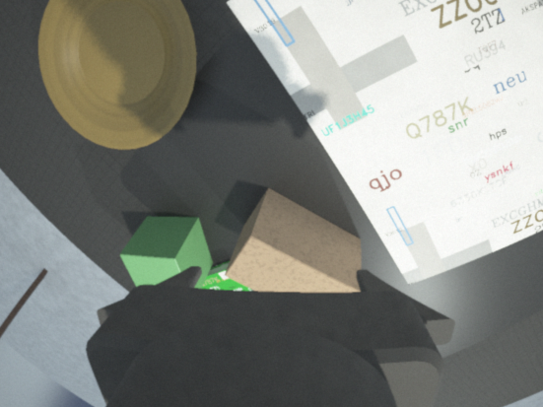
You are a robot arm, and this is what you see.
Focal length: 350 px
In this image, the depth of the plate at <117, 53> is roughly 23.9cm.
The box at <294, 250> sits 24.6cm from the camera.
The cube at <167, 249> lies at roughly 28.5cm from the camera.
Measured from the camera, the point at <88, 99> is 26.1cm away.
